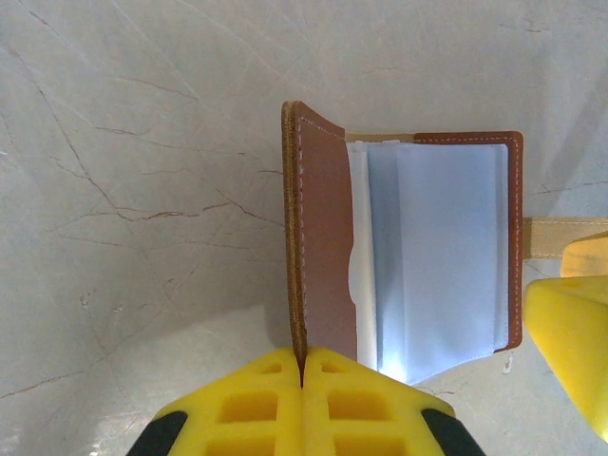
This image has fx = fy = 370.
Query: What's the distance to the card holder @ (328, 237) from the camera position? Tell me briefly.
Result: Close to 11.2 cm.
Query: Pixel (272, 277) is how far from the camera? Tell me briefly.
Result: Roughly 13.8 cm.
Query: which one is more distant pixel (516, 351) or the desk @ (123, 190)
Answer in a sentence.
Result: That would be pixel (516, 351).
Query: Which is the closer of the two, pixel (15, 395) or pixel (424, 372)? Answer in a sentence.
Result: Pixel (15, 395) is closer.
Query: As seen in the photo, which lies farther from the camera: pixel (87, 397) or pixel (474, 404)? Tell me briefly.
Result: Probably pixel (474, 404).
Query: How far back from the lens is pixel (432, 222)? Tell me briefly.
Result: Estimated at 15.0 cm.
